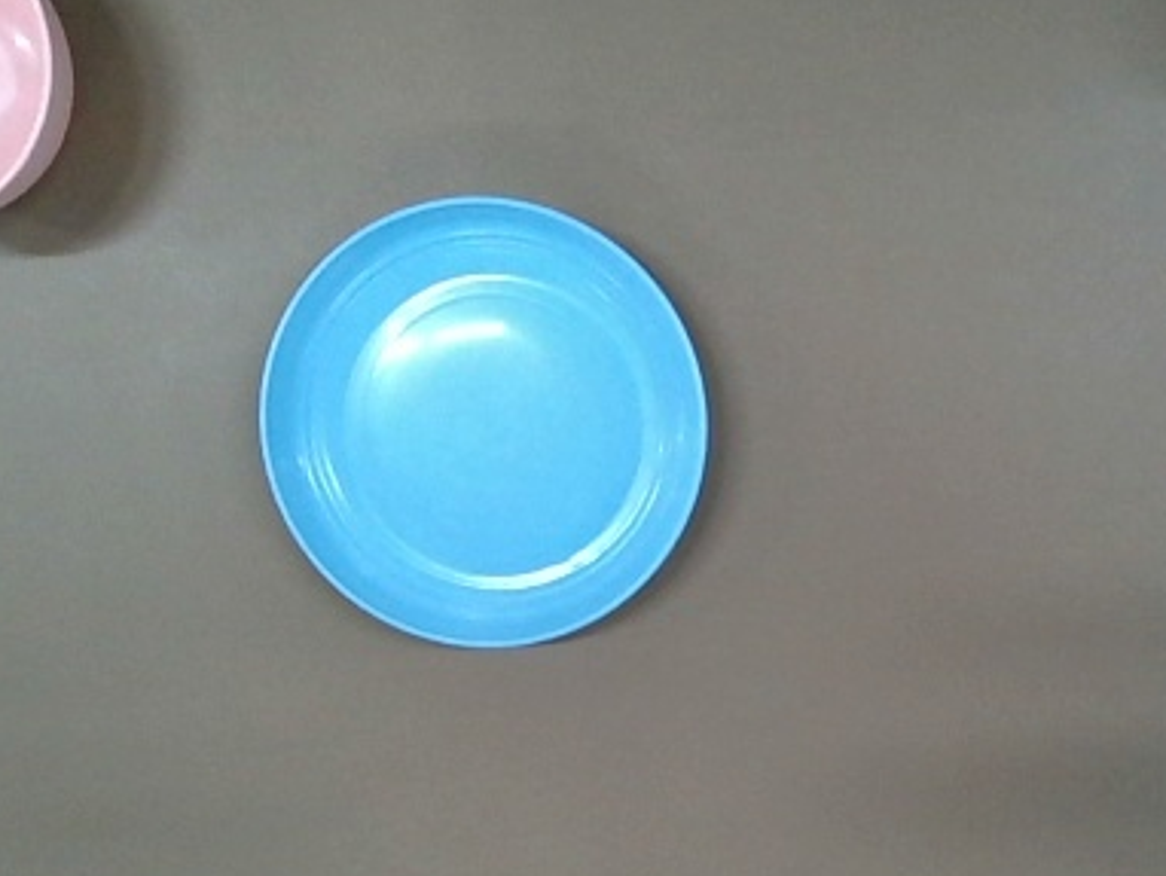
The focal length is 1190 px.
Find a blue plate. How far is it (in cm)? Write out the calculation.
Pixel: (486, 392)
Edges: (260, 422), (706, 422)
Apparent size = 706 − 260 = 446 px
True size ≈ 20.1 cm
Distance from the camera = focal length × true size / apparent size = 1190 × 20.1 / 446 = 53.6 cm
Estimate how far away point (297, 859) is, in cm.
58.5
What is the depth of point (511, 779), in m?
0.577
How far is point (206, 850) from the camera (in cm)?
58.5
